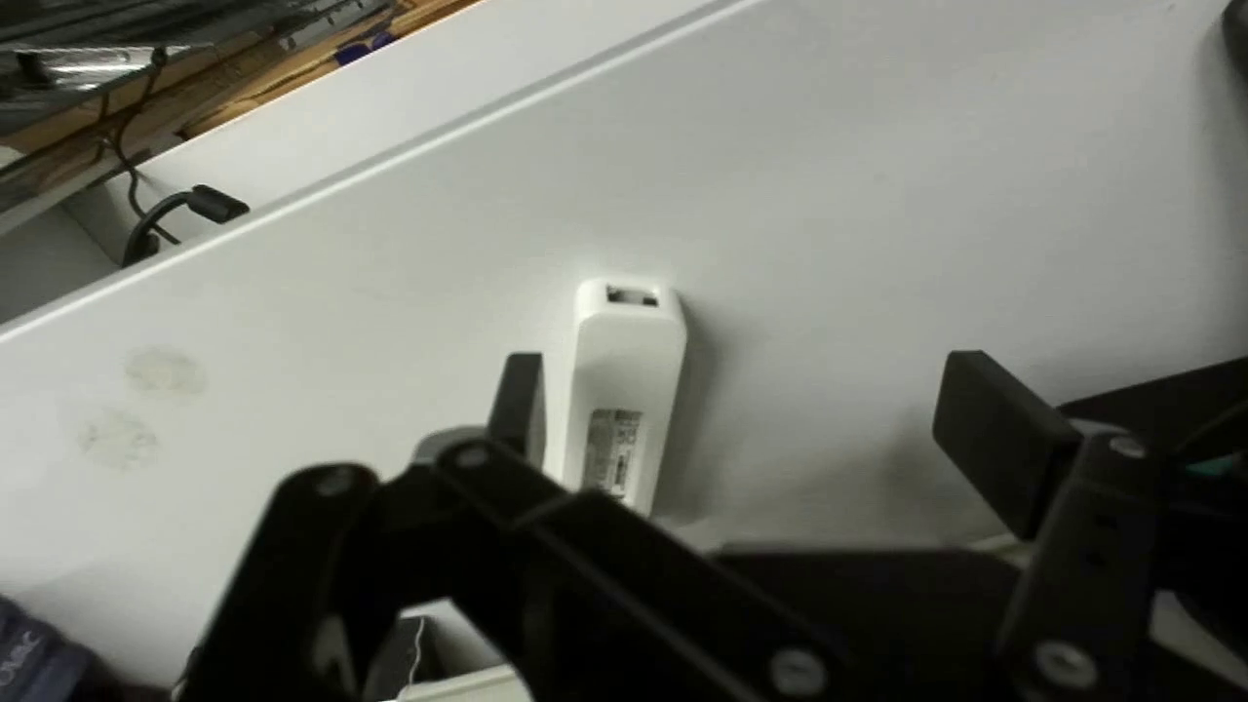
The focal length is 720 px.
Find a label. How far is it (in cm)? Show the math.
Location: (612, 451)
Opposite edges: (586, 451), (638, 455)
Apparent size = √((638 − 586)² + (455 − 451)²) = 52 px
True size ≈ 1.4 cm
Distance = focal length × true size / apparent size = 720 × 1.4 / 52 = 19.4 cm
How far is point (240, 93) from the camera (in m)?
0.56
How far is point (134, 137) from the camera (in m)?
0.46
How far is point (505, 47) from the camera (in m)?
0.46
